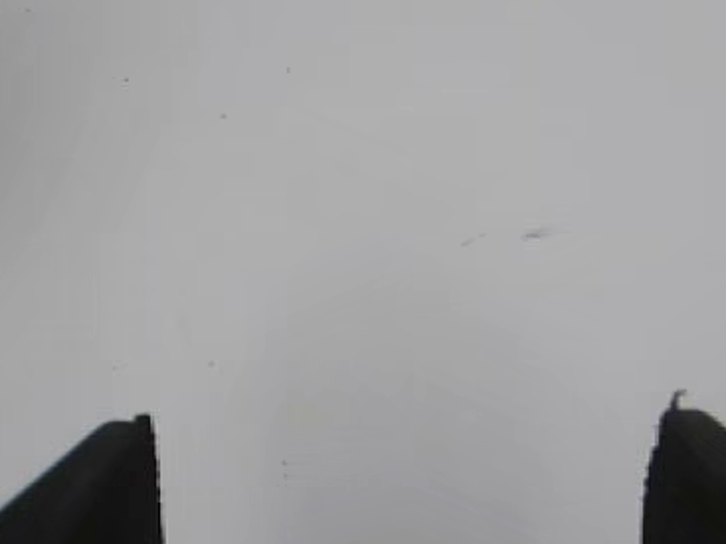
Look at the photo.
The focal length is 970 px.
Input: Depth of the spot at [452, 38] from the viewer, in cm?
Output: 46.1 cm
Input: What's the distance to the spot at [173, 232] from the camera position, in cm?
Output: 39.5 cm
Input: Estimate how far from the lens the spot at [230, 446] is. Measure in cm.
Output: 34.7 cm
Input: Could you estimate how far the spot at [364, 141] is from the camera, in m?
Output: 0.425 m
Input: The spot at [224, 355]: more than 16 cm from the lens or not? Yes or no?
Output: yes
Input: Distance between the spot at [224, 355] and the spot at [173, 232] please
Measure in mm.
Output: 60 mm
